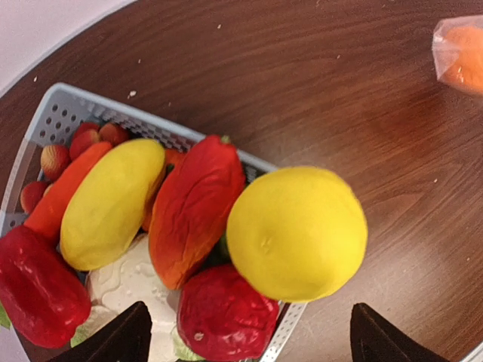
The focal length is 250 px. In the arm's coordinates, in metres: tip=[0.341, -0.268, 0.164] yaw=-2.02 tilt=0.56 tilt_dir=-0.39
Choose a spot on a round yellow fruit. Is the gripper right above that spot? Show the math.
Round yellow fruit: pixel (297, 226)
Going straight down, the gripper lands at: (253, 284)
Offset right in the picture ~ 0.019 m
Offset up in the picture ~ 0.038 m
Picture right, in the arm's axes = (cos(yaw), sin(yaw)) = (cos(-2.02), sin(-2.02)) = (-0.434, -0.901)
Picture up, in the arm's axes = (-sin(yaw), cos(yaw)) = (0.901, -0.434)
Move = offset right * picture right + offset up * picture up = 0.019 * (-0.434, -0.901) + 0.038 * (0.901, -0.434) = (0.026, -0.034) m
Goal = tip + move = (0.341, -0.268) + (0.026, -0.034) = (0.367, -0.302) m
Length of the move = sqrt(0.026**2 + (-0.034)**2) = 0.043 m
Lined up (within 0.02 m)? 0.043 >= 0.02, so no
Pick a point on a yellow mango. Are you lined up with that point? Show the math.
Yellow mango: pixel (106, 209)
Going straight down, the gripper lands at: (253, 284)
Offset right in the picture ~ -0.093 m
Offset up in the picture ~ 0.045 m
Picture right, in the arm's axes = (cos(yaw), sin(yaw)) = (cos(-2.02), sin(-2.02)) = (-0.434, -0.901)
Picture up, in the arm's axes = (-sin(yaw), cos(yaw)) = (0.901, -0.434)
Move = offset right * picture right + offset up * picture up = -0.093 * (-0.434, -0.901) + 0.045 * (0.901, -0.434) = (0.081, 0.064) m
Goal = tip + move = (0.341, -0.268) + (0.081, 0.064) = (0.422, -0.204) m
Length of the move = sqrt(0.081**2 + 0.064**2) = 0.103 m
Lined up (within 0.02 m)? 0.103 >= 0.02, so no
